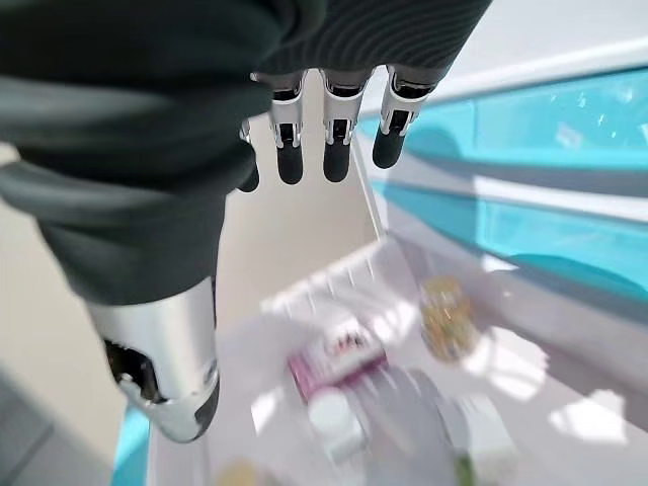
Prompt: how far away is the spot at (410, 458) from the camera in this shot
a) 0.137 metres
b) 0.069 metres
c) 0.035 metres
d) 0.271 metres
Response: d

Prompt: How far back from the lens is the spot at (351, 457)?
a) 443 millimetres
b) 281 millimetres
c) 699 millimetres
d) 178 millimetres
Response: b

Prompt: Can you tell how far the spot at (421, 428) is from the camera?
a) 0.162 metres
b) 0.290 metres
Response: b

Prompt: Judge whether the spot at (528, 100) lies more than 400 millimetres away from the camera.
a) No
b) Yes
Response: a

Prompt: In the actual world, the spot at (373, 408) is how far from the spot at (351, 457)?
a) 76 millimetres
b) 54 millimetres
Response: b

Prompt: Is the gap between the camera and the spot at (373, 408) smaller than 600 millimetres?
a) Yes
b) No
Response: a

